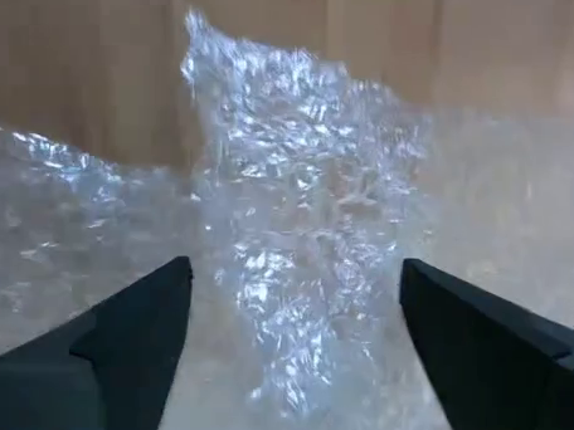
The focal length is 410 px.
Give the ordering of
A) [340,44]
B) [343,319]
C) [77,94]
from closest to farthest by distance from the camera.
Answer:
[77,94] → [340,44] → [343,319]

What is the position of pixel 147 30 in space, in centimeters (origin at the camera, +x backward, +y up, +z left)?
(-9.7, 4.5, 3.4)

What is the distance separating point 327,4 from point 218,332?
4.32 inches

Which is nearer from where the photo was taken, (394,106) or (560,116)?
(394,106)

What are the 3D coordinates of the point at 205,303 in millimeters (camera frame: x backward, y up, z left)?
(-131, -29, 26)

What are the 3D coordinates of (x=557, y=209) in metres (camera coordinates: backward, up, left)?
(-0.241, 0.003, -0.156)

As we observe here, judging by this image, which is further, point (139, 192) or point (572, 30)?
point (572, 30)

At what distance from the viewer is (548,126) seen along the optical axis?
20.9cm

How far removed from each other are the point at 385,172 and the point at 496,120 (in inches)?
2.66

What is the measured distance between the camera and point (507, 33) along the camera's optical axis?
16.7cm

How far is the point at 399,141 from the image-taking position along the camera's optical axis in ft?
0.507

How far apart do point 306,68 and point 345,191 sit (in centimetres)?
4.6

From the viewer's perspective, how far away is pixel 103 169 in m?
0.102

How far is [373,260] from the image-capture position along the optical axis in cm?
16.8

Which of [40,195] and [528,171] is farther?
[528,171]

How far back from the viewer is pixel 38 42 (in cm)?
8.5

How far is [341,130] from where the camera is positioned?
0.138m

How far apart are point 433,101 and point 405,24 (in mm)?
33

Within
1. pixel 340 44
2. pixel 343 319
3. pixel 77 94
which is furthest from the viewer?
pixel 343 319

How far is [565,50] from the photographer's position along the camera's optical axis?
0.194m

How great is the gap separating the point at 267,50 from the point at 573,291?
0.958 feet

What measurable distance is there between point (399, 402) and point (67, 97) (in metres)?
0.208

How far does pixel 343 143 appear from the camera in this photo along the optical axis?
0.460 ft
